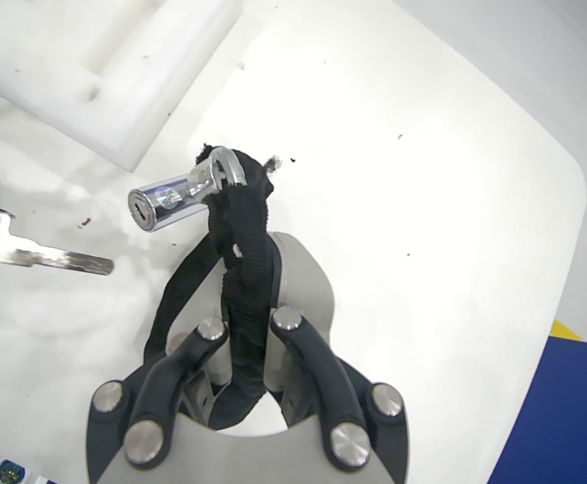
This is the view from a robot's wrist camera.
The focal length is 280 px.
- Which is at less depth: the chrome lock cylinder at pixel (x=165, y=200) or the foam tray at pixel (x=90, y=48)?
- the chrome lock cylinder
